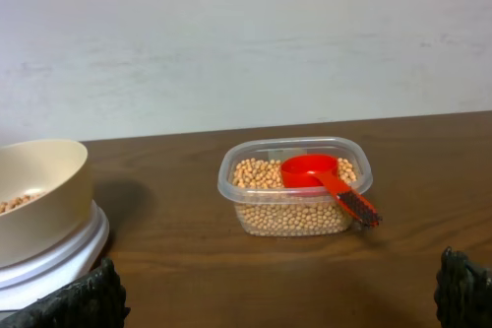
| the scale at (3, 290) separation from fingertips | 12.4 inches. |
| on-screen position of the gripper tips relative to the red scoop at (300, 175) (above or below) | Below. |
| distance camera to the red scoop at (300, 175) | 12.7 inches. |
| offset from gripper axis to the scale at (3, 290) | 9.6 inches to the left / 5.5 inches down. |
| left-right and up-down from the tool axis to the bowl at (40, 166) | 10.9 inches to the left / 2.9 inches down. |
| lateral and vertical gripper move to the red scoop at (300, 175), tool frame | 1.1 inches to the right / 2.5 inches down. |
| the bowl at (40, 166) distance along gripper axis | 10.7 inches. |
